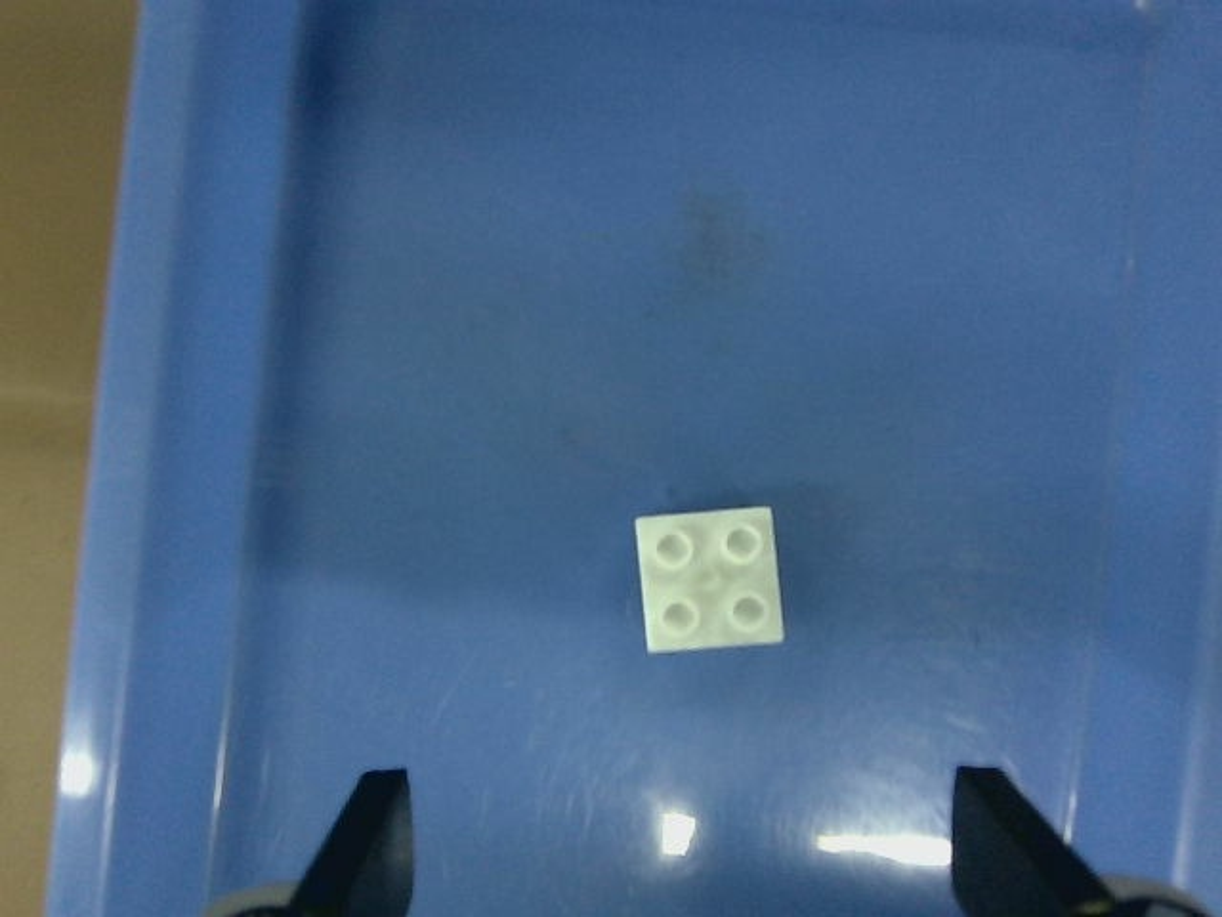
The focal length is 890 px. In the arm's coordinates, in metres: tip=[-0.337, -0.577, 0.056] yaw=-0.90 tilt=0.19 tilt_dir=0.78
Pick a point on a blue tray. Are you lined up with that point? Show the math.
Blue tray: at (489, 281)
Going straight down, the gripper lands at: (673, 708)
Offset right in the image ≈ -0.044 m
Offset up in the image ≈ 0.109 m
Image right, in the arm's axes = (cos(yaw), sin(yaw)) = (cos(-0.90), sin(-0.90)) = (0.622, -0.783)
Image up, in the arm's axes = (-sin(yaw), cos(yaw)) = (0.783, 0.622)
Move = offset right × image right + offset up × image up = -0.044 × (0.622, -0.783) + 0.109 × (0.783, 0.622) = (0.058, 0.102) m
Goal = tip + move = (-0.337, -0.577) + (0.058, 0.102) = (-0.279, -0.475) m
Distance to move = √(0.058² + 0.102²) = 0.117 m
Lined up (within 0.02 m)? 0.117 ≥ 0.02, so no
